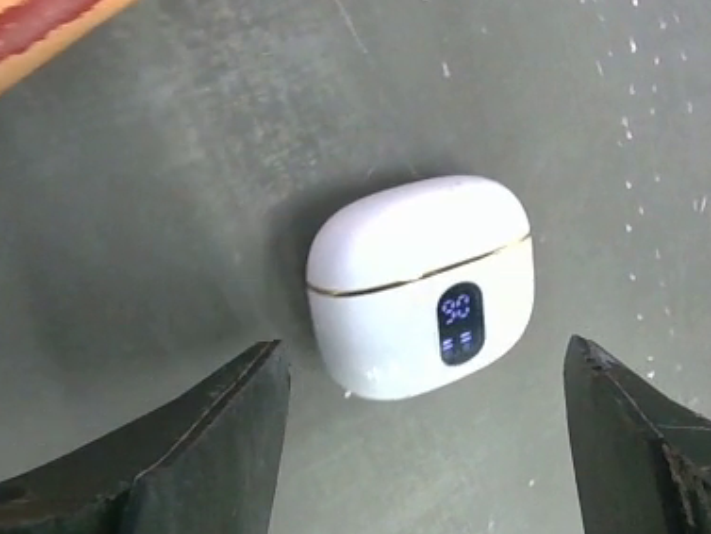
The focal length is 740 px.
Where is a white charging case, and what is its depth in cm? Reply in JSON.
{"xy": [419, 278], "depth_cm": 14.9}
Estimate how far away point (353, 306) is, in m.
0.146
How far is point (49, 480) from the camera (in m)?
0.081
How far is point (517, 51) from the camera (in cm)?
18.1
